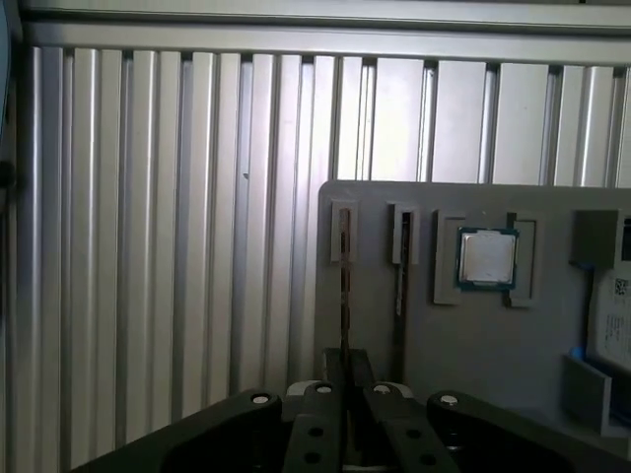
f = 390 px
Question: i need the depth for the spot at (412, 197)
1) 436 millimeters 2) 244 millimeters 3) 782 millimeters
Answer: 2) 244 millimeters

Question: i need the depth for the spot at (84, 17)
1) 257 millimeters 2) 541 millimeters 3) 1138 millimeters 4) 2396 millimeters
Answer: 1) 257 millimeters

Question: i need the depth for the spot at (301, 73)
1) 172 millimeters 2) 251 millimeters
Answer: 2) 251 millimeters

